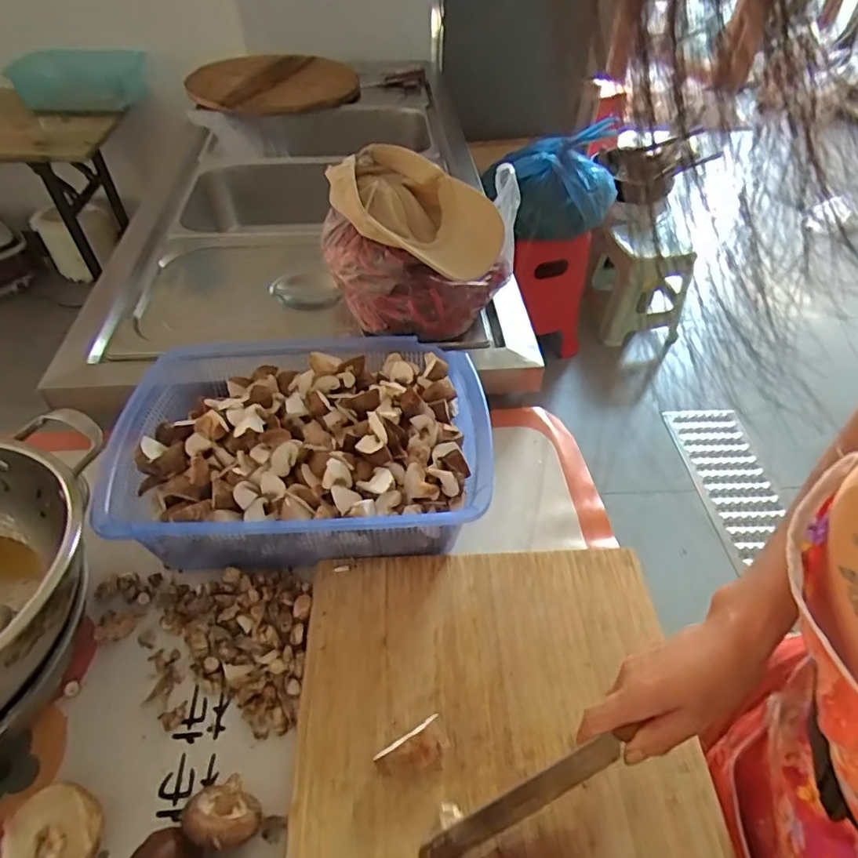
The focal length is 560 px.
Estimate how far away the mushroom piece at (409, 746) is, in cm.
45.1
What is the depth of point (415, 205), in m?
0.706
